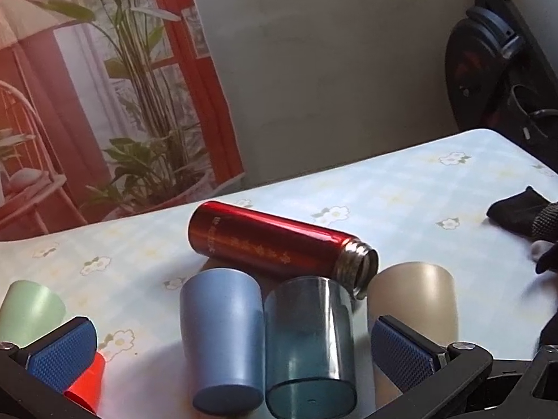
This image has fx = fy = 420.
The real width of the blue cup is roughly 6.1 centimeters.
Comparing how far the flask and the blue cup are from the camera, the nearer is the blue cup.
The distance separating the flask seen at (277, 247) and the blue cup seen at (223, 340) is roughly 11.0 centimeters.
